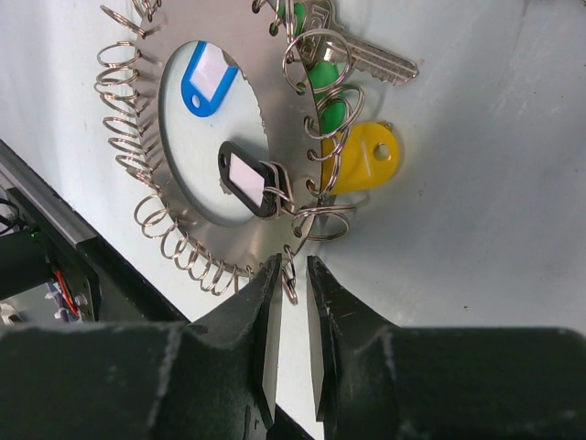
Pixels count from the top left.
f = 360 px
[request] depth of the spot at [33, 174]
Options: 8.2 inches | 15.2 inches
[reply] 15.2 inches
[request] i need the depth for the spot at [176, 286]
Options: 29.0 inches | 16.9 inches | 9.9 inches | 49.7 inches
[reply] 9.9 inches
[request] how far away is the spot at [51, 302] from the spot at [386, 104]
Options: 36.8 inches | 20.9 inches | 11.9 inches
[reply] 20.9 inches
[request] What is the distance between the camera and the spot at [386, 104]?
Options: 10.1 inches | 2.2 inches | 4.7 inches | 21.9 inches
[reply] 4.7 inches
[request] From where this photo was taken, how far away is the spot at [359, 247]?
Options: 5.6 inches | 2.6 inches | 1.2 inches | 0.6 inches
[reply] 5.6 inches
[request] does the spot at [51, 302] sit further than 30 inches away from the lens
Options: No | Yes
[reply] No
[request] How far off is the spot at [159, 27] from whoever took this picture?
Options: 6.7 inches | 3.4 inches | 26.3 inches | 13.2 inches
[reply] 6.7 inches
